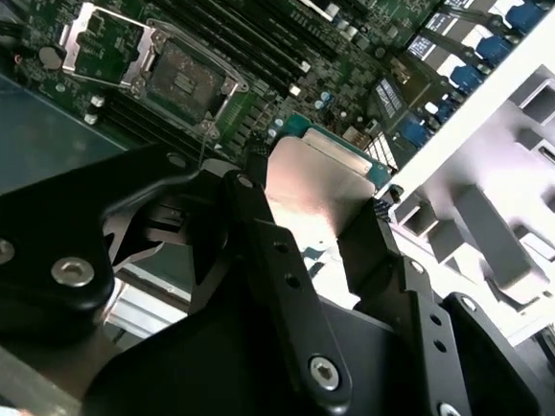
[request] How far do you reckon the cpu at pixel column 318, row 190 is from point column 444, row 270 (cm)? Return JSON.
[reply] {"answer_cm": 37.8}
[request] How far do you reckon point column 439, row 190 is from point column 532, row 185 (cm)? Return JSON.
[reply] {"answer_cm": 9.4}
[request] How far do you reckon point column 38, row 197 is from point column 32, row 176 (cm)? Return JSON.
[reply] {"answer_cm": 25.2}
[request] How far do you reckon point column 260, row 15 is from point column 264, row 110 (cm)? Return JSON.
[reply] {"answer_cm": 8.0}
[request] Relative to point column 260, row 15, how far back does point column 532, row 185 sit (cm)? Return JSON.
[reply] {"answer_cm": 7.0}
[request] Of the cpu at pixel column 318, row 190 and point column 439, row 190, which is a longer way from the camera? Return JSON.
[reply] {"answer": "point column 439, row 190"}
